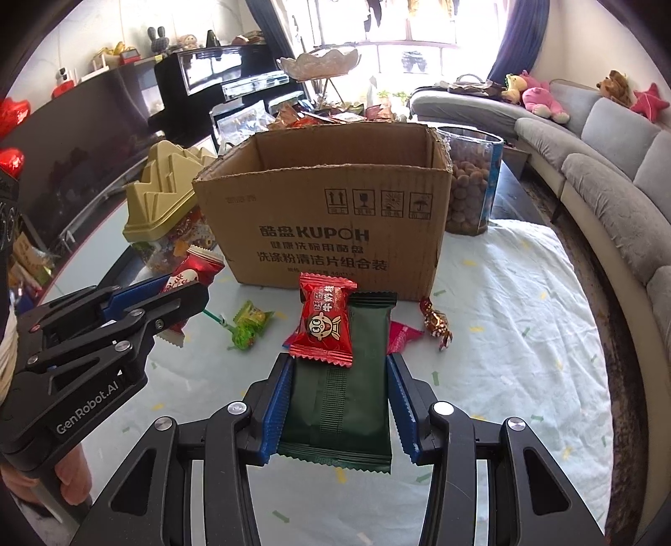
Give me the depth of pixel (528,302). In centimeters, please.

24.5 cm

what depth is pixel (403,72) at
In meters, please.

2.769 m

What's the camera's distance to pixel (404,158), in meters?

0.280 m

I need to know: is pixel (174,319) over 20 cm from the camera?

no

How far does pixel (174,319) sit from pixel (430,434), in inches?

4.7 in

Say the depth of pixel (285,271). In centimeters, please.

27.3 cm

